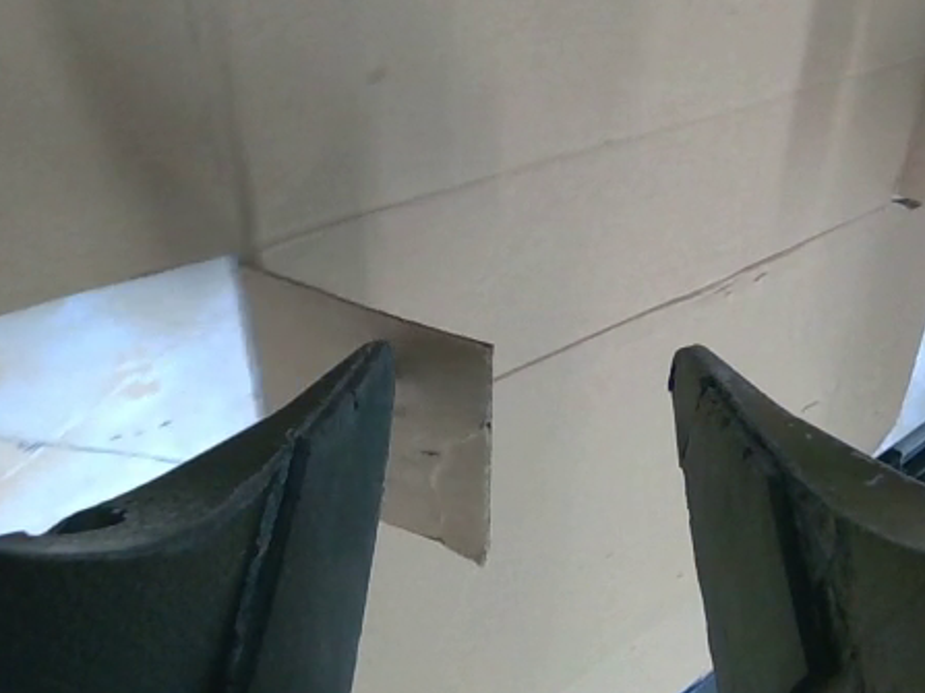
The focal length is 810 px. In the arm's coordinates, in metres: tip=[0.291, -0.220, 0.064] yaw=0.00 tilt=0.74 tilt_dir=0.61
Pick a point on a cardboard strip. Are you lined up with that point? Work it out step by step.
Cardboard strip: pixel (305, 332)
Going straight down, the gripper lands at: (409, 261)
Gap right in the image ≈ -0.030 m
Gap up in the image ≈ -0.002 m
Image right, in the arm's axes = (cos(yaw), sin(yaw)) = (cos(0.00), sin(0.00)) = (1.000, 0.000)
Image up, in the arm's axes = (-sin(yaw), cos(yaw)) = (0.000, 1.000)
Move = gap right × image right + gap up × image up = -0.030 × (1.000, 0.000) + (-0.002) × (0.000, 1.000) = (-0.030, -0.002) m
Target = tip + move = (0.291, -0.220) + (-0.030, -0.002) = (0.261, -0.222) m
Distance to move = √((-0.030)² + (-0.002)²) = 0.030 m
Lined up (within 0.02 m)? 0.030 ≥ 0.02, so no
